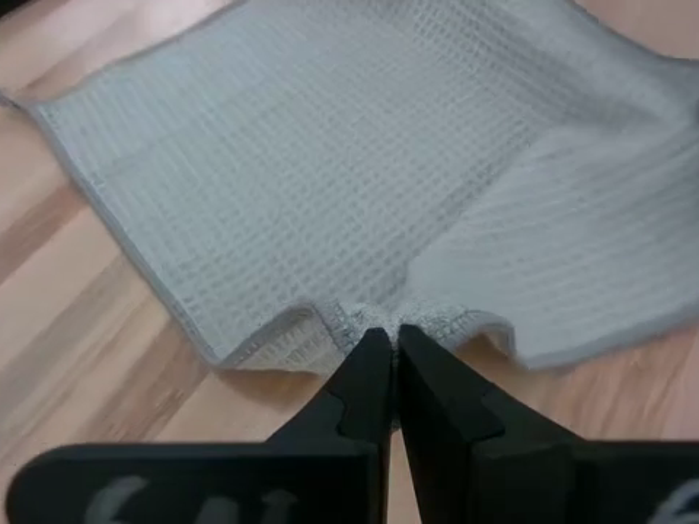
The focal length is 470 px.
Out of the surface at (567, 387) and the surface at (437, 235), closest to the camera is the surface at (567, 387).
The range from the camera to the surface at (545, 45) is 29.5 centimetres.
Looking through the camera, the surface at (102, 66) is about 34.6 centimetres away.
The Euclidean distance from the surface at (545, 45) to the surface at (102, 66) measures 30.9 centimetres.
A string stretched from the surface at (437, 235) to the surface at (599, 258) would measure 7.9 centimetres.
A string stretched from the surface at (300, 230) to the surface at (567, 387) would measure 14.9 centimetres.
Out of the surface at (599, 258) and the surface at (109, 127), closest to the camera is the surface at (599, 258).
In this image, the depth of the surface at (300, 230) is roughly 25.4 centimetres.
